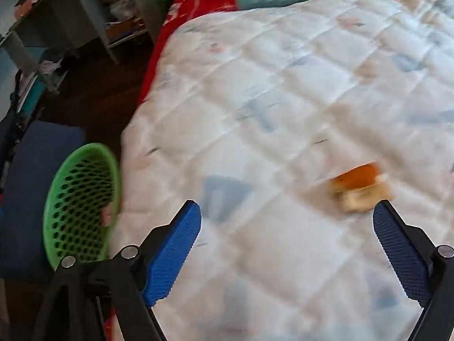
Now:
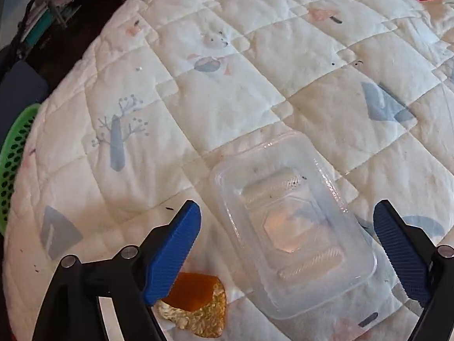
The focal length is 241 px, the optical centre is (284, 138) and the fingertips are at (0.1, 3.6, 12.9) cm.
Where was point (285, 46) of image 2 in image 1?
[338, 44]
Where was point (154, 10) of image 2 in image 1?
[224, 35]
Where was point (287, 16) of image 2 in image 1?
[328, 26]
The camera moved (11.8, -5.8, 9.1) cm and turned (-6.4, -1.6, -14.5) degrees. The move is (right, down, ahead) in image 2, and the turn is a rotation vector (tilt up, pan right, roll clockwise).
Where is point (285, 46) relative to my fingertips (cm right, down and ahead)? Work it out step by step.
Same point in image 1: (338, 44)
Lens distortion: too large to triangulate
Estimated depth ~ 20.4 cm
Right of the camera ~ 0.0 cm
Down from the camera ~ -8.2 cm
From the fingertips = (right, down, depth) - fingertips = (0.0, -8.2, 20.4) - (0.1, 3.6, 12.9) = (-0.1, -11.8, 7.5) cm
Between the fingers? no
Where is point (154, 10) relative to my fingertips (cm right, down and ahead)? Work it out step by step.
Same point in image 1: (224, 35)
Lens distortion: too large to triangulate
Estimated depth ~ 22.7 cm
Right of the camera ~ -15.4 cm
Down from the camera ~ -15.1 cm
From the fingertips = (right, down, depth) - fingertips = (-15.4, -15.1, 22.7) - (0.1, 3.6, 12.9) = (-15.5, -18.7, 9.8) cm
Between the fingers? no
